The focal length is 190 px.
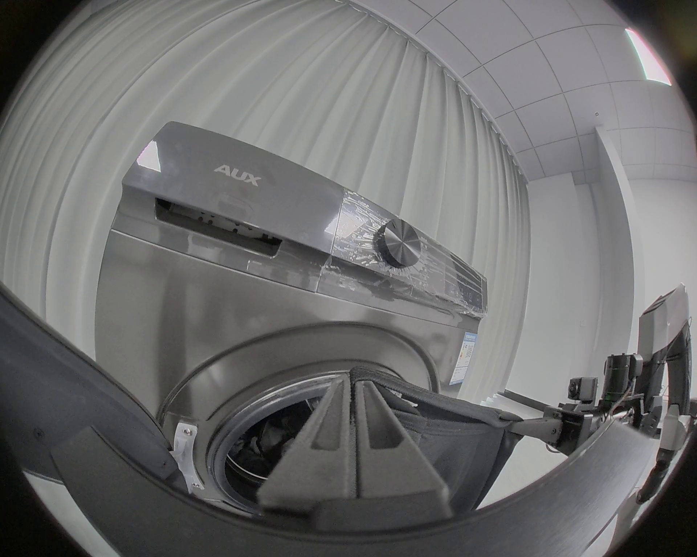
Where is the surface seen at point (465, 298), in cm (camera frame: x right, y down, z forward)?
(20.8, 3.6, 29.8)

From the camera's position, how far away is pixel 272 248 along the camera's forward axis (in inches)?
6.31

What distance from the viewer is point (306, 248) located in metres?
0.169

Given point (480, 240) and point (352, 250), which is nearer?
point (352, 250)

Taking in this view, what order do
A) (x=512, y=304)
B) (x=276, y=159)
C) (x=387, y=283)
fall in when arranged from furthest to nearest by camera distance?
1. (x=512, y=304)
2. (x=387, y=283)
3. (x=276, y=159)

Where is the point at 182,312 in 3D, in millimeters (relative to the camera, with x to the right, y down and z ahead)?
(-142, 30, 127)

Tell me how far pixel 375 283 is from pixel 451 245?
0.887 metres

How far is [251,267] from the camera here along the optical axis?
0.153m

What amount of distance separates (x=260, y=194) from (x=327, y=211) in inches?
2.62

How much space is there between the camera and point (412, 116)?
80.4cm

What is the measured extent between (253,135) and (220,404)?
0.742 meters

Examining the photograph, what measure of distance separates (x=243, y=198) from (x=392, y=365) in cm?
26.6

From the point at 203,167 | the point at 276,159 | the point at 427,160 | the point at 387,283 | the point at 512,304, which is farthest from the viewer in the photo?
the point at 512,304

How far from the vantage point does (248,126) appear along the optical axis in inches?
19.70

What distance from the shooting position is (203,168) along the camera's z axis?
0.125 m

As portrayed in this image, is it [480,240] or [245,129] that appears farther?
[480,240]

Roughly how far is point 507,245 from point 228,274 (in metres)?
1.917

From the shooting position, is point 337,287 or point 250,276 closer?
point 250,276

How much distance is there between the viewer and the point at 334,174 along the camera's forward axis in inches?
25.74

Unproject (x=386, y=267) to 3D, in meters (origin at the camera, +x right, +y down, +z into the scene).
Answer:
(0.044, -0.012, 0.209)

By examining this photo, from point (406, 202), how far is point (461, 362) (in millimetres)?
654

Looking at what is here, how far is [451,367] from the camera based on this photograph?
30.6 cm

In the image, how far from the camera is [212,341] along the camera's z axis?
0.459 feet
